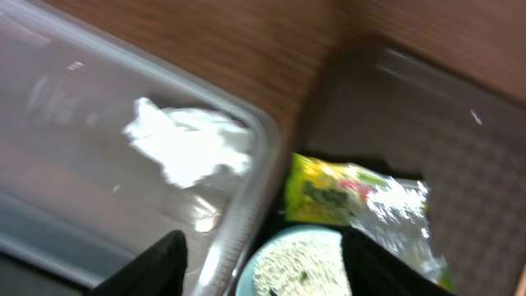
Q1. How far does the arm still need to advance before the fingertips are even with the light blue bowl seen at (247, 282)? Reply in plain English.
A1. Moving straight along its axis, the tool tip reaches the level of the light blue bowl seen at (247, 282) after 86 mm.

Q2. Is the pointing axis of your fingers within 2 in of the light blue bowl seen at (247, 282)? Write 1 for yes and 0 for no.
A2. 0

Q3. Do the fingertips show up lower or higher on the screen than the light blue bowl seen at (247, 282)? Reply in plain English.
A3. The fingertips are higher in the image.

